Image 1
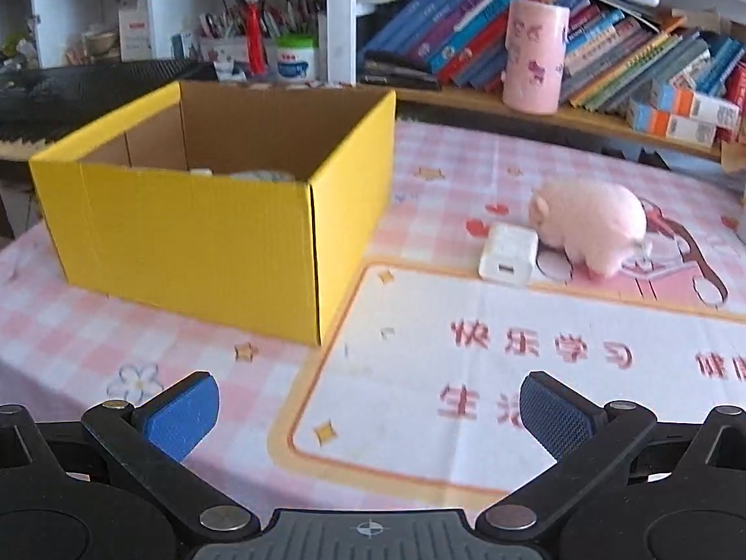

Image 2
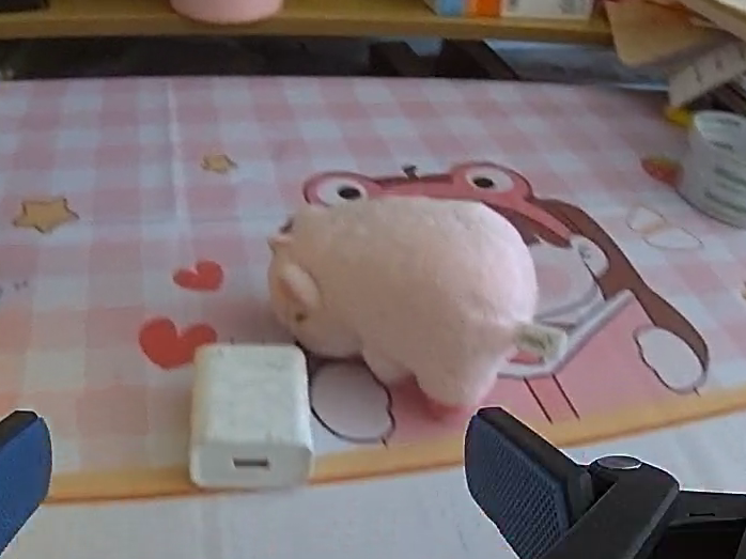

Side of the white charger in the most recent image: left.
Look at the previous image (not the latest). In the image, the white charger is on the right.
